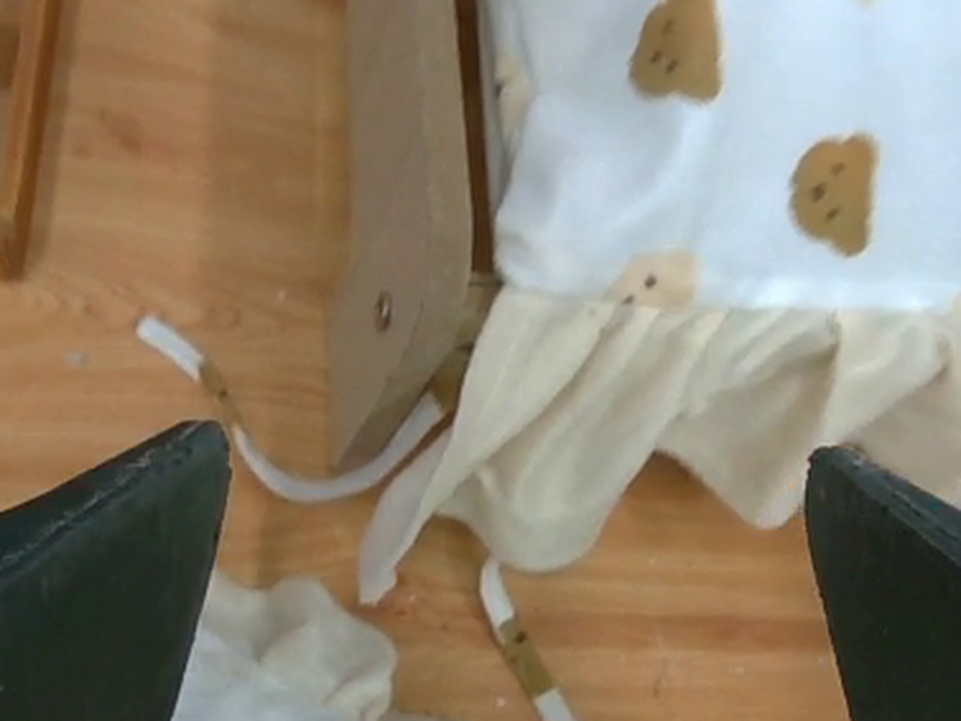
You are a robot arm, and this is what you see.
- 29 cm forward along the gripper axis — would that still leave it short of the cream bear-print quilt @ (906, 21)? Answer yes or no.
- No
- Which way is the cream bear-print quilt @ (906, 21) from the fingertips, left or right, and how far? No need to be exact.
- Right by 0.13 m
